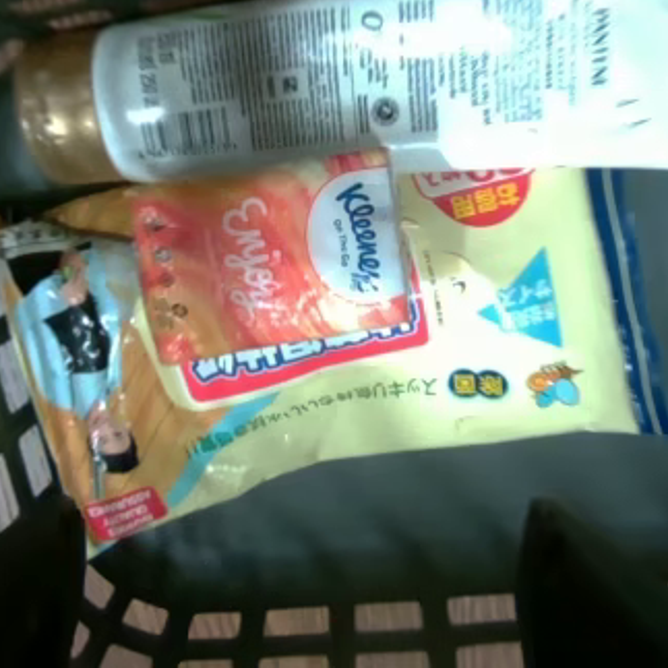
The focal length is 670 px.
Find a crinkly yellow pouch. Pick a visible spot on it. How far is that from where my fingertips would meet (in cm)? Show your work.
Where the fingertips would meet: pixel (284, 535), depth ≈ 9.5 cm
Crinkly yellow pouch: pixel (520, 356), depth ≈ 22.4 cm
Ahead = object depth - fingertip depth = 22.4 - 9.5 = 12.9 cm
Right of the fingertips ≈ 7.7 cm
Down from the fingertips ≈ -1.4 cm
Straight-line distance = √(ahead² + right² + down²) = √(12.9² + 7.7² + (-1.4)²) = 15.1 cm
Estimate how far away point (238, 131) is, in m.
0.203
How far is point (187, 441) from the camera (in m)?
0.241
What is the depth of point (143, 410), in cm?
23.2
